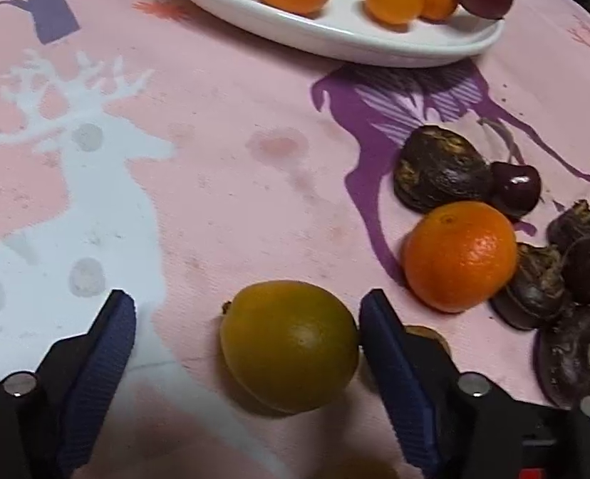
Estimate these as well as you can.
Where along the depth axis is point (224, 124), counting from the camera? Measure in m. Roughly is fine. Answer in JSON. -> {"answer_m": 0.18}
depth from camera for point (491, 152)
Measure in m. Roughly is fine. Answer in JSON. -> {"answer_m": 0.22}
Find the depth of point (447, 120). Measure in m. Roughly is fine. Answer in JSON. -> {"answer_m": 0.22}
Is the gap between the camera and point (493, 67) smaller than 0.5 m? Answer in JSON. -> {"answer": true}
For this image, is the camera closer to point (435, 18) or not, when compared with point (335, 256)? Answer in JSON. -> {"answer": false}
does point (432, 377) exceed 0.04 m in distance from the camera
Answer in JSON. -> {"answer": true}
